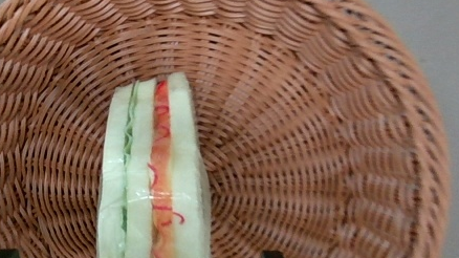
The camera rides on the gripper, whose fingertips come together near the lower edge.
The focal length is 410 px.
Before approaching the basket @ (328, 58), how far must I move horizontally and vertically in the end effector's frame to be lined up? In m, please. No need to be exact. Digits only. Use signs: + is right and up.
(0.10, 0.08)
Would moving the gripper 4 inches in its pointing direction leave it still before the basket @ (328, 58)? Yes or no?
no
